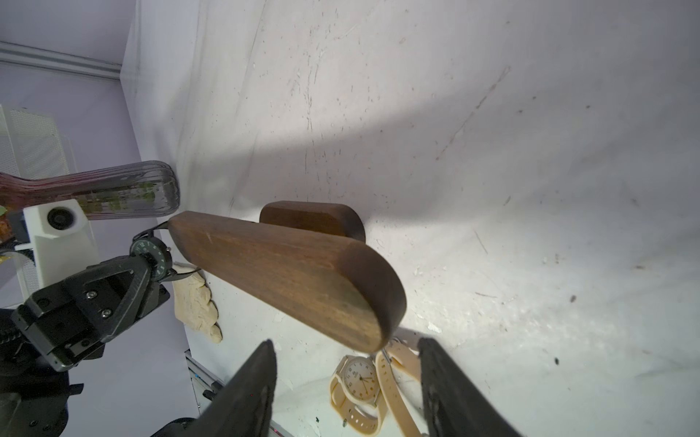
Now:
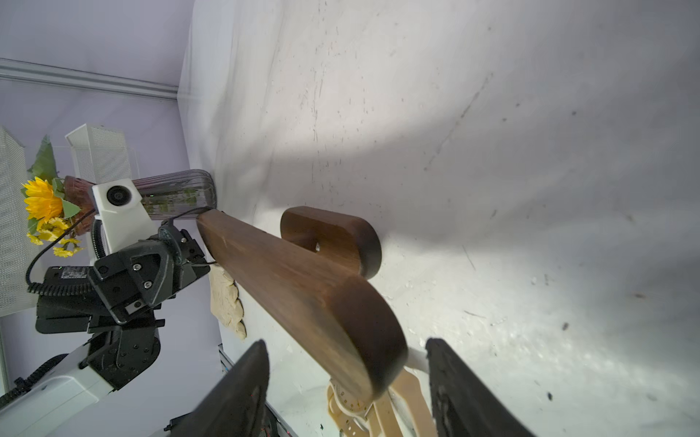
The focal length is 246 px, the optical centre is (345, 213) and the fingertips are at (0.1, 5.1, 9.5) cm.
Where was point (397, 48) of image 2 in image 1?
[407, 36]
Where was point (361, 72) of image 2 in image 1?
[366, 58]
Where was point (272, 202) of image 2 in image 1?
[253, 196]
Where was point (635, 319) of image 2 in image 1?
[637, 287]
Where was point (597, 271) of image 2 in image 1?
[603, 248]
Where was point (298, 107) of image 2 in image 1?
[288, 94]
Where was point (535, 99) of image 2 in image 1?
[551, 93]
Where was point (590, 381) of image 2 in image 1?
[594, 344]
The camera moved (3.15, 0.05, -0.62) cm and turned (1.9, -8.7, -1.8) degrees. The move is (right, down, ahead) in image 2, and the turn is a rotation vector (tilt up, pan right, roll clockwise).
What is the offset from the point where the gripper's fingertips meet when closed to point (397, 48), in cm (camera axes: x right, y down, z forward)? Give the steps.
Match in image 1: (407, 36)
Lens distortion: small
Without the rotation = (407, 36) rotated by (-1.9, 8.7, 1.8) degrees = (452, 42)
Shift in x = 452 - 397 = 55 px
Pixels from centre = 452 - 345 = 107 px
Depth = (focal length · move right - pixels from centre · move ahead) / shift = (246 · 3.15 - 107 · (-0.62)) / 55 = (774.9 - (-66.34)) / 55 = 841.24 / 55 = 15.3 cm
Right of the camera ≈ 3.2 cm
Down from the camera ≈ -9.6 cm
From the fingertips = (right, down, depth) - fingertips = (3.2, -9.6, 15.3) - (0.1, 5.1, 9.5) = (3.1, -14.7, 5.8) cm
Between the fingers? no
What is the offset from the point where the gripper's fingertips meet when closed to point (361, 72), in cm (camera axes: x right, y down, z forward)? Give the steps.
Match in image 1: (366, 58)
Lens distortion: small
Without the rotation = (366, 58) rotated by (-1.9, 8.7, 1.8) degrees = (408, 67)
Shift in x = 408 - 361 = 47 px
Pixels from centre = 408 - 345 = 63 px
Depth = (focal length · move right - pixels from centre · move ahead) / shift = (246 · 3.15 - 63 · (-0.62)) / 47 = (774.9 - (-39.06)) / 47 = 813.96 / 47 = 17.3 cm
Right of the camera ≈ 1.1 cm
Down from the camera ≈ -9.3 cm
From the fingertips = (right, down, depth) - fingertips = (1.1, -9.3, 17.3) - (0.1, 5.1, 9.5) = (1.0, -14.4, 7.8) cm
Between the fingers? no
